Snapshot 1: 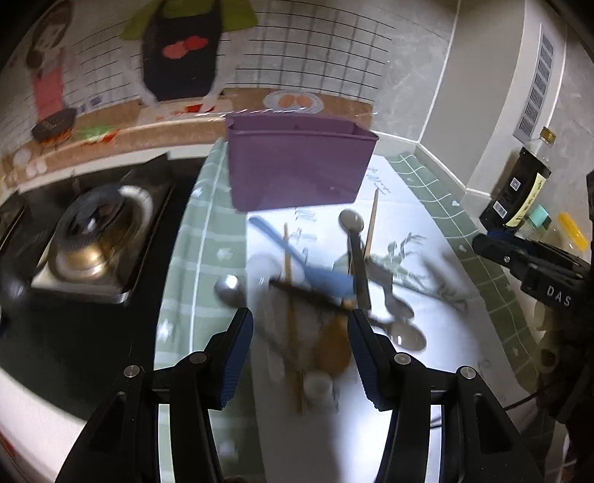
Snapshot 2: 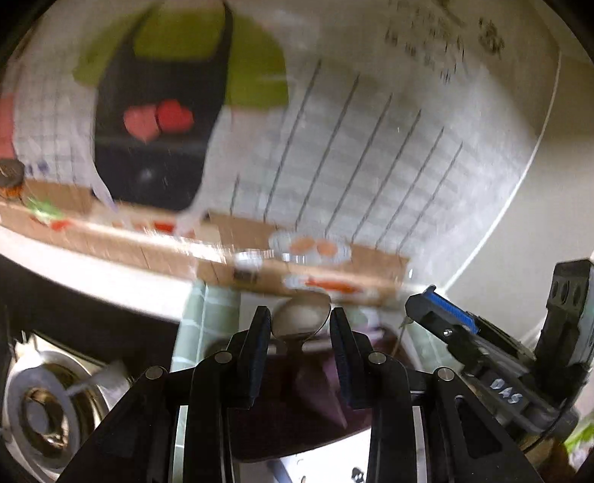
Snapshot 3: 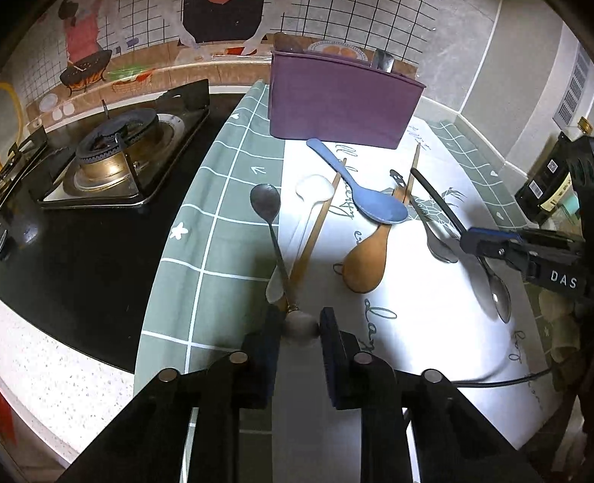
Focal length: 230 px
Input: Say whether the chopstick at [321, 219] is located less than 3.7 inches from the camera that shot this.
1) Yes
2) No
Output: 2) No
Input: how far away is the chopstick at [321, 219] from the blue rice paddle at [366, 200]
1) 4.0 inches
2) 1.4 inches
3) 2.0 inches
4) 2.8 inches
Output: 3) 2.0 inches
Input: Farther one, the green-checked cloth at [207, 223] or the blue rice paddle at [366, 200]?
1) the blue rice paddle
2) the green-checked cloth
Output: 1) the blue rice paddle
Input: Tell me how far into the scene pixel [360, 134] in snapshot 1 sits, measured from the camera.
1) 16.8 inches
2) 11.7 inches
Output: 2) 11.7 inches
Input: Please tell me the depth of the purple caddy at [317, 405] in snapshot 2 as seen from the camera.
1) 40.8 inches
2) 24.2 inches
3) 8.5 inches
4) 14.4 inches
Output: 3) 8.5 inches
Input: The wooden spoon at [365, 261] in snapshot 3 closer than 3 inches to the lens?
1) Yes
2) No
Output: 2) No
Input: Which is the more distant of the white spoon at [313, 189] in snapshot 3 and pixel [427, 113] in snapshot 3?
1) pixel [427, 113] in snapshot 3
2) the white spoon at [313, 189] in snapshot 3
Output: 1) pixel [427, 113] in snapshot 3
